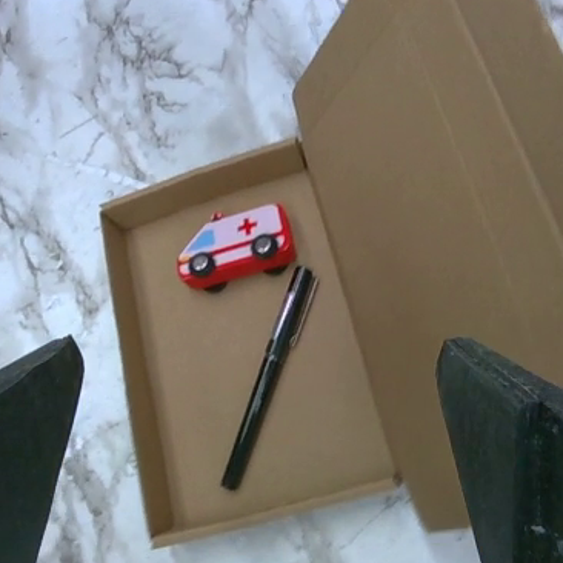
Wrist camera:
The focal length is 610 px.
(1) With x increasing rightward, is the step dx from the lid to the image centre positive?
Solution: No.
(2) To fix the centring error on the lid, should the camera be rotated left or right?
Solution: Right.
